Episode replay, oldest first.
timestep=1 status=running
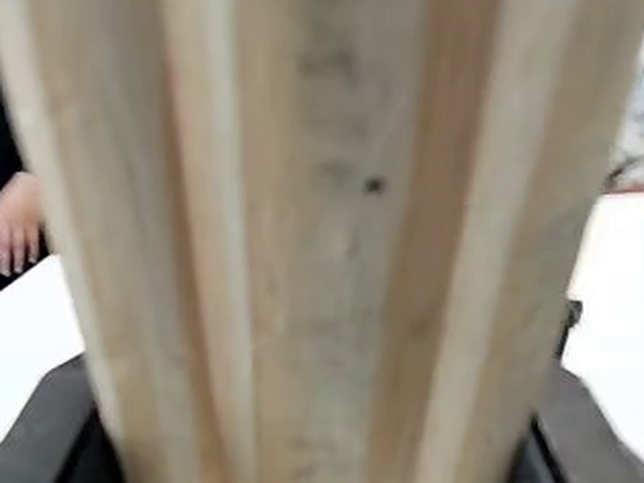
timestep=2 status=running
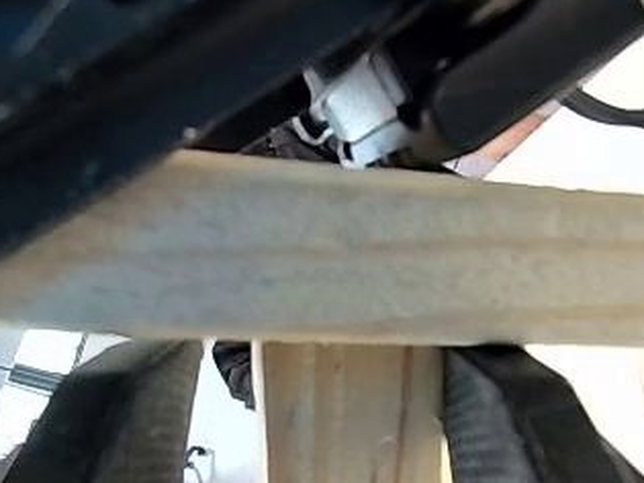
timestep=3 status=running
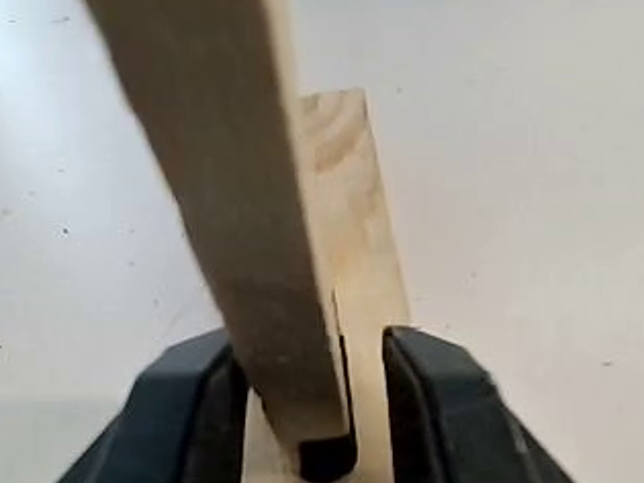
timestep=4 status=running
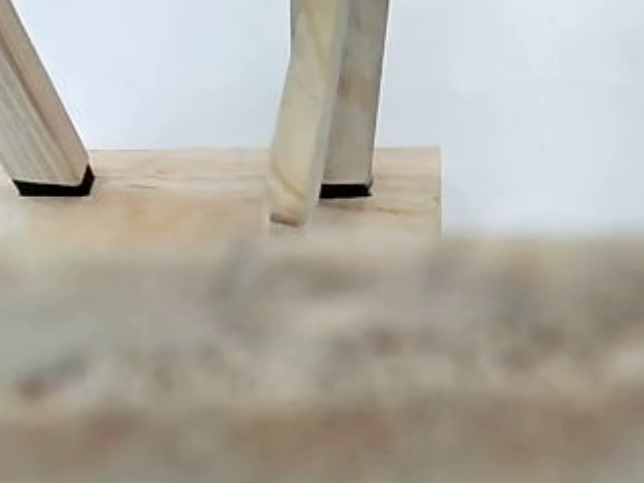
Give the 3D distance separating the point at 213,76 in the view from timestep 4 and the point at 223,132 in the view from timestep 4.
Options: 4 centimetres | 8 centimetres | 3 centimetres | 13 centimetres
4 centimetres
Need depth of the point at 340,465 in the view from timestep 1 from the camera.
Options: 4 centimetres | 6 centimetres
6 centimetres
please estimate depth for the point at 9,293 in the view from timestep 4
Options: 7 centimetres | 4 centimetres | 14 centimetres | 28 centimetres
7 centimetres
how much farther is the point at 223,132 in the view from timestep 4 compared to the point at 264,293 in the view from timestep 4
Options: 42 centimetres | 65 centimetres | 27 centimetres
27 centimetres
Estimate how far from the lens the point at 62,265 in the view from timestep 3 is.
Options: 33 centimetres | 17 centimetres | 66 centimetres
17 centimetres
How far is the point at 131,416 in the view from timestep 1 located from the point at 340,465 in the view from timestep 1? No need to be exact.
2 centimetres
